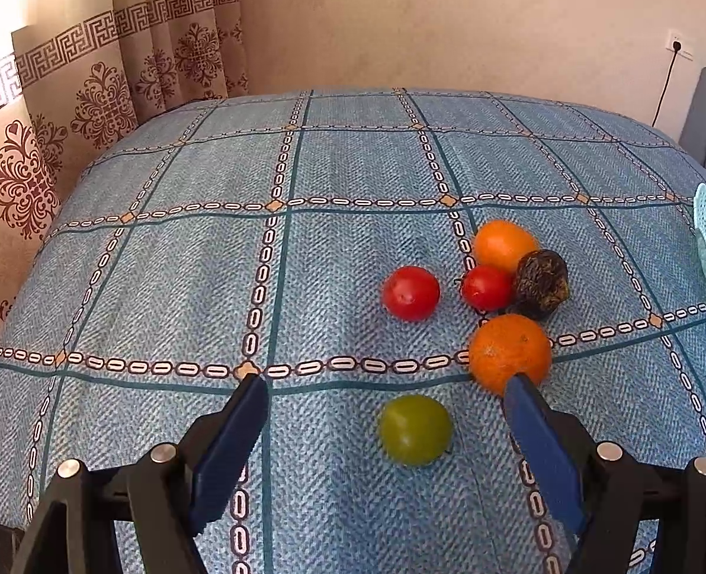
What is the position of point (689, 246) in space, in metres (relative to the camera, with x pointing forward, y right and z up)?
(0.222, 0.300, 0.036)

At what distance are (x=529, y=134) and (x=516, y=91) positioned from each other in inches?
33.69

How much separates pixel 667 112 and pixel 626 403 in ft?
5.114

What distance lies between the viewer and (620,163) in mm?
309

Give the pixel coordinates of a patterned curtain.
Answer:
(32, 131)

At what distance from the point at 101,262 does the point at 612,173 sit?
0.467m

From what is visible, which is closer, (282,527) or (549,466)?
(549,466)

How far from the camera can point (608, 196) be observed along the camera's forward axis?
26.9cm

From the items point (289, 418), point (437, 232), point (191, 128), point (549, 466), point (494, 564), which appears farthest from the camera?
point (191, 128)

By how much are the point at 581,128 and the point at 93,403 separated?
0.558 metres

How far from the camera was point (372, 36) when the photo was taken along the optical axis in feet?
2.910

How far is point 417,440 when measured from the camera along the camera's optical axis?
13.0 cm

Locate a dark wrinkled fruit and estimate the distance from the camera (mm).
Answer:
(542, 281), 170 mm

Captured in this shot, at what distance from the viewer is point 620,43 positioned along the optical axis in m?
0.785

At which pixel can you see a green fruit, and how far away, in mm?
(413, 429), 131 mm

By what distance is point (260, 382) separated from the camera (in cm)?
11.0

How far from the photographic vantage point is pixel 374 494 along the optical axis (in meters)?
0.134

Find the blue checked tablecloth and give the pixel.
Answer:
(327, 162)

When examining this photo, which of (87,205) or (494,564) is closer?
(494,564)

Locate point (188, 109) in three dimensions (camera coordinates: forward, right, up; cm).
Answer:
(42.9, -23.4, 24.5)

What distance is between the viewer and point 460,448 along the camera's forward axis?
0.479 feet
